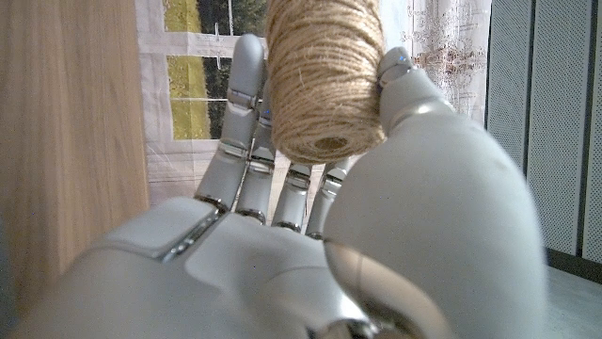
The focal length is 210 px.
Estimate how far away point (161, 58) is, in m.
0.406
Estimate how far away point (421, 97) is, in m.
0.076
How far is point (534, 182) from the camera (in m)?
0.990
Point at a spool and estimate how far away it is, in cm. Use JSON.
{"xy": [324, 32], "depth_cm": 9.1}
